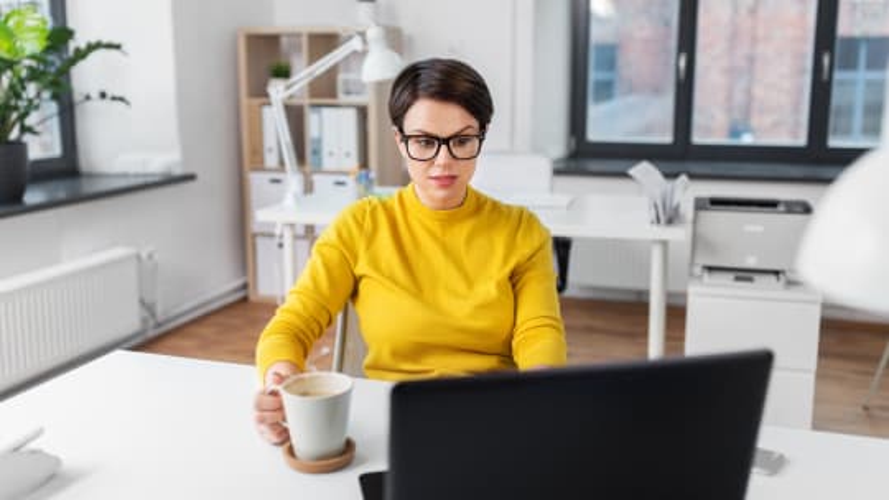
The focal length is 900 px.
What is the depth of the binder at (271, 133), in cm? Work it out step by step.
Opposite edges: (268, 104), (273, 169)
Physical size ≈ 33.9 cm
Size in pixels = sqrt((273 - 268)^2 + (169 - 104)^2) = 65 px
Distance from the camera = focal length * physical size / size in pixels = 900 * 33.9 / 65 = 469.4 cm
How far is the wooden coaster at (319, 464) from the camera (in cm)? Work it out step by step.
Opposite edges: (284, 459), (355, 453)
Physical size ≈ 9.5 cm
Size in pixels = sqrt((355 - 284)^2 + (459 - 453)^2) = 71 px
Distance from the camera = focal length * physical size / size in pixels = 900 * 9.5 / 71 = 120.4 cm
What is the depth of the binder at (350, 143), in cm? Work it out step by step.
Opposite edges: (348, 107), (350, 171)
Physical size ≈ 32.4 cm
Size in pixels = sqrt((350 - 348)^2 + (171 - 107)^2) = 64 px
Distance from the camera = focal length * physical size / size in pixels = 900 * 32.4 / 64 = 455.6 cm
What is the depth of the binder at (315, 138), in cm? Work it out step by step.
Opposite edges: (314, 106), (315, 171)
Physical size ≈ 33.5 cm
Size in pixels = sqrt((315 - 314)^2 + (171 - 106)^2) = 65 px
Distance from the camera = focal length * physical size / size in pixels = 900 * 33.5 / 65 = 463.8 cm
